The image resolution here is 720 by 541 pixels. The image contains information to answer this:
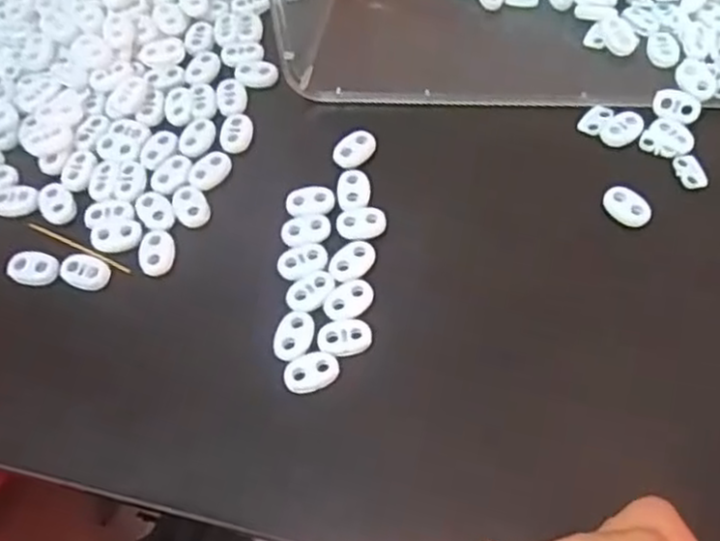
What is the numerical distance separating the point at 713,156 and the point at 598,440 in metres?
0.147

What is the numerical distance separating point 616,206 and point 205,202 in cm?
19.2

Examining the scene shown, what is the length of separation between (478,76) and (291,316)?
163 mm

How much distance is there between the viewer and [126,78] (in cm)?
38.7

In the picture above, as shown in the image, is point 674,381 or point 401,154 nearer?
point 674,381

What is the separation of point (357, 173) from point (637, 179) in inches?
5.22

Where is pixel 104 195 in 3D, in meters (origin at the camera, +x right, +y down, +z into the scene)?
(-0.120, -0.035, 0.358)

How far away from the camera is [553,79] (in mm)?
373

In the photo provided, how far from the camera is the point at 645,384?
0.316 meters

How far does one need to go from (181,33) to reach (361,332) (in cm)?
20.5

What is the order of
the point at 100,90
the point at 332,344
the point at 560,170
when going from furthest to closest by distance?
the point at 100,90
the point at 560,170
the point at 332,344

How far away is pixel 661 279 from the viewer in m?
0.321

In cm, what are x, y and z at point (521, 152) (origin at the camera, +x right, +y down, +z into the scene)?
(7.9, -5.7, 35.3)

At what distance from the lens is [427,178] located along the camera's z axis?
350 mm

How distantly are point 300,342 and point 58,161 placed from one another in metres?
0.158

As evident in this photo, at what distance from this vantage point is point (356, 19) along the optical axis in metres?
0.396

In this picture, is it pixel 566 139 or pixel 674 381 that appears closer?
pixel 674 381

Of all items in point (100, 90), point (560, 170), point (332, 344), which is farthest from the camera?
point (100, 90)

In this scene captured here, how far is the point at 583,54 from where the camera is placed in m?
0.378

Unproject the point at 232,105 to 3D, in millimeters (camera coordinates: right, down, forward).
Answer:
(-64, -84, 382)

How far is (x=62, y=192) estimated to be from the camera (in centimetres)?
36.2

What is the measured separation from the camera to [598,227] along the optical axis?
333 millimetres

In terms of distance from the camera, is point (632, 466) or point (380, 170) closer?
point (632, 466)
